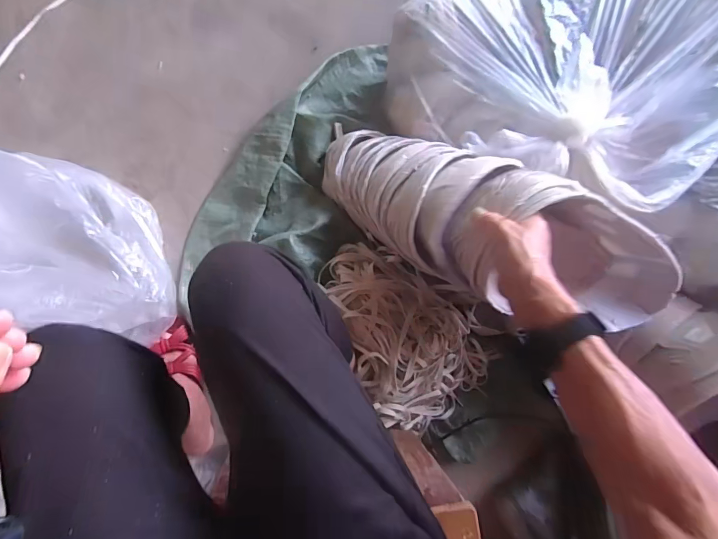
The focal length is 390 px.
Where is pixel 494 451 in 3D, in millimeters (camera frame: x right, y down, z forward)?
(233, 316, 679)

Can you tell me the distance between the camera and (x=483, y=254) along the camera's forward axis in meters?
0.44

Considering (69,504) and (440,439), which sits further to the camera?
(440,439)

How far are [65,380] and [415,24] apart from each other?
2.054ft

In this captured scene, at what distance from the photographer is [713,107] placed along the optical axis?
471 millimetres

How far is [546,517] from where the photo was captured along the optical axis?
639 millimetres

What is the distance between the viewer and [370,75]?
2.445 ft

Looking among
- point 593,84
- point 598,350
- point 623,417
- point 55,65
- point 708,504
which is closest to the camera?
point 708,504

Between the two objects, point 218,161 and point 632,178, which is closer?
point 632,178

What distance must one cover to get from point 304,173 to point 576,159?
0.41 meters

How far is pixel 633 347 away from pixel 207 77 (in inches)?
31.94

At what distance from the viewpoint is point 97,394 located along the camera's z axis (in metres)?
0.28

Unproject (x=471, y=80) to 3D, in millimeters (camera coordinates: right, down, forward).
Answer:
(154, -259, 562)

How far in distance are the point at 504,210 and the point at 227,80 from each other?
1.852 feet

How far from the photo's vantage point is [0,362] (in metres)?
0.19

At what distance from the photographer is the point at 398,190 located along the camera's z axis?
1.742 ft

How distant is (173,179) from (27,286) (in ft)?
1.02

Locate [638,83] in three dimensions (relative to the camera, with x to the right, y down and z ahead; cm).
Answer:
(32.6, -21.6, 49.0)

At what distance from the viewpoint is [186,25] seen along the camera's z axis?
0.70m

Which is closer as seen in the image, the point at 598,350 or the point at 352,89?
the point at 598,350

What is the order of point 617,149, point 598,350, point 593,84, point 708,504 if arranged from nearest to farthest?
point 708,504 < point 598,350 < point 593,84 < point 617,149

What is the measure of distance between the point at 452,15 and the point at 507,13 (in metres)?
0.07

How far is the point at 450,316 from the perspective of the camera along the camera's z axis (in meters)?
0.61
